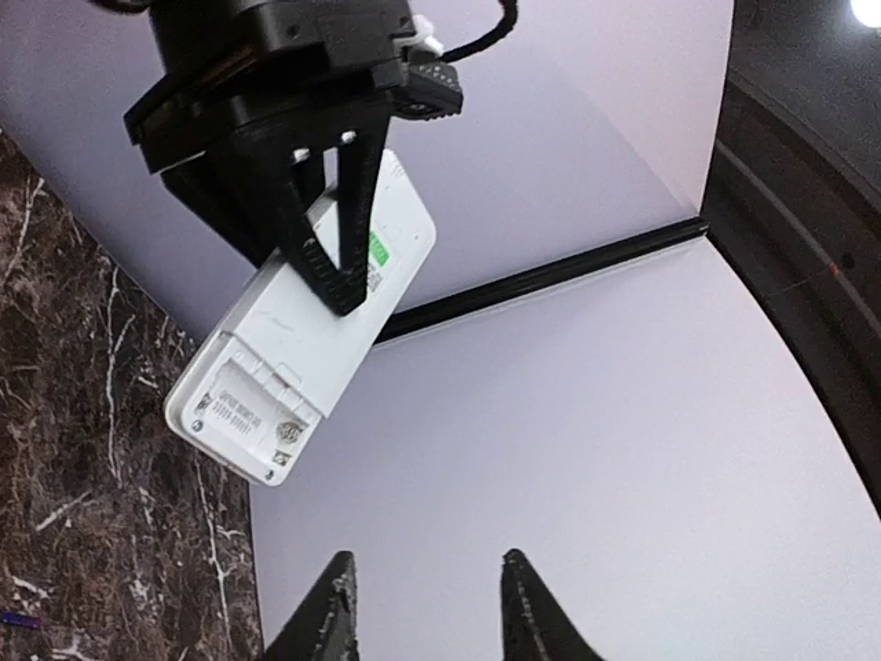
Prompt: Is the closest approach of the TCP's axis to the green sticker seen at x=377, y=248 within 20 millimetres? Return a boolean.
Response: False

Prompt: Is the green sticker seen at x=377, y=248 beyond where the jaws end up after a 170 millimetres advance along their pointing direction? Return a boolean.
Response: False

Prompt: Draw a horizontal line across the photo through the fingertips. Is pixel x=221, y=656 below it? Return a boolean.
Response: True

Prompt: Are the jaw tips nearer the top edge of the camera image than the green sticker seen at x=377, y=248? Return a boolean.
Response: False

